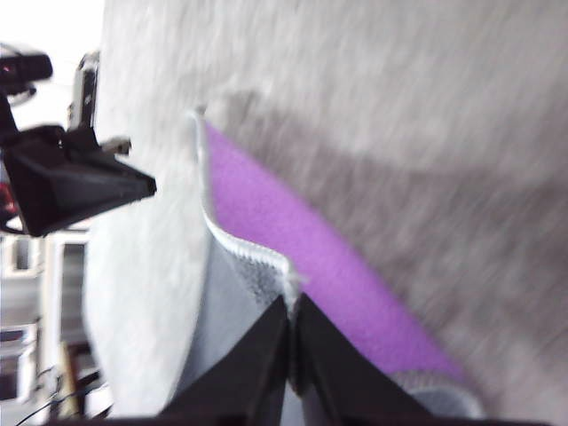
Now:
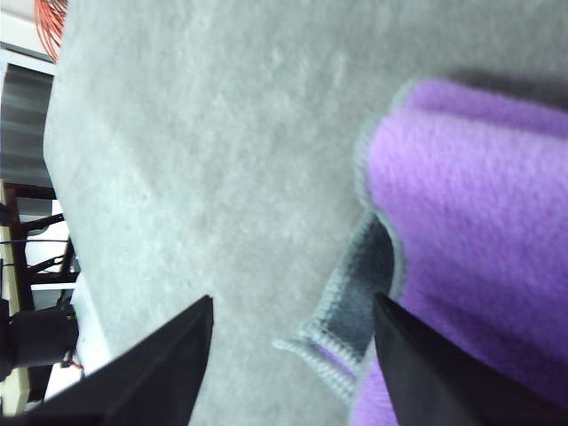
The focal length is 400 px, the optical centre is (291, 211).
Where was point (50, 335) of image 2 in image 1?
out of view
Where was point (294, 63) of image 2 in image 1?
[174, 255]
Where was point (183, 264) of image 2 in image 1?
[151, 382]
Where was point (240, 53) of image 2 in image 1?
[158, 248]
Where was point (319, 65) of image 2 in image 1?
[181, 256]
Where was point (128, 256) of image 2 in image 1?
[129, 384]
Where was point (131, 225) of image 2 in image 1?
[129, 362]
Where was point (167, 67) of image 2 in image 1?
[135, 254]
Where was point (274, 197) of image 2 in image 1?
[176, 329]
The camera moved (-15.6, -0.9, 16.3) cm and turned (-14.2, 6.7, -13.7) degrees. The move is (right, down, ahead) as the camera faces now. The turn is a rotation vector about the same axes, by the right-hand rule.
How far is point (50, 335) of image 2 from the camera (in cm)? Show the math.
Same point in image 1: out of view, so can't triangulate
Depth by eye ≈ 45.4 cm
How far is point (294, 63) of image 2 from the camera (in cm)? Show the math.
Same point in image 1: (174, 255)
Lens distortion: small
Corrected for the turn = (174, 255) rotated by (14.2, -6.7, 13.7) degrees = (124, 119)
Disparity in x = 124 - 294 = -170 px
Pixels from centre = 124 - 291 = -167 px
Depth = (focal length · move right - pixels from centre · move ahead) / disparity = (400 · (-15.6) - (-167) · 16.3) / (-170) = (-6240 - (-2722.1)) / (-170) = -3517.9 / (-170) = 20.7 cm
